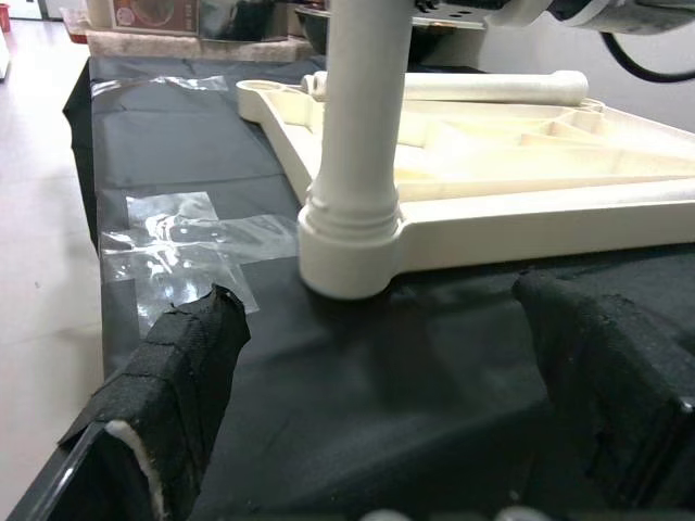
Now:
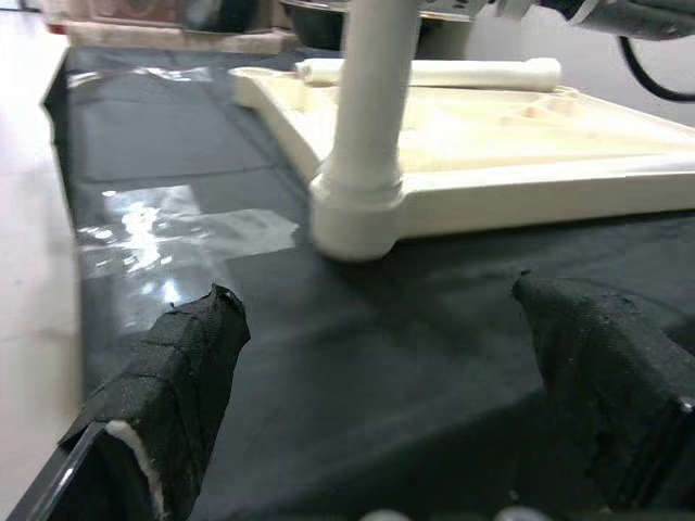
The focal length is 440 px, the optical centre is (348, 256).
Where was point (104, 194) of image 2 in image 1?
[127, 200]
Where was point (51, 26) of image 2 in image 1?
[74, 36]
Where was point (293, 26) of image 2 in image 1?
[307, 34]
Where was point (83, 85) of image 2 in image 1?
[104, 93]
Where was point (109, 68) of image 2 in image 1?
[129, 77]
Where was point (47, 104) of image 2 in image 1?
[66, 111]
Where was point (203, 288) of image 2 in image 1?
hidden
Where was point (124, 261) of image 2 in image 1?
[146, 264]
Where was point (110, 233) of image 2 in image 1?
[132, 238]
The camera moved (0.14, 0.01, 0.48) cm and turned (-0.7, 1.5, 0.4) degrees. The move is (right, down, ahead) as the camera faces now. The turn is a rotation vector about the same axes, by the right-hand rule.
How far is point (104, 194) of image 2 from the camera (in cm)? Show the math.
In image 1: (127, 200)
Lens distortion: small
Without the rotation = (127, 200) rotated by (0.7, -1.5, -0.4) degrees = (112, 195)
Shift in x = 112 − 104 = 8 px, too small to triangulate
Estimated depth ≈ 27.5 cm
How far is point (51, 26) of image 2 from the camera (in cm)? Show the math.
In image 1: (74, 36)
Lens distortion: small
Without the rotation = (74, 36) rotated by (0.7, -1.5, -0.4) degrees = (54, 27)
Shift in x = 54 − 51 = 3 px, too small to triangulate
Estimated depth ≈ 86.8 cm
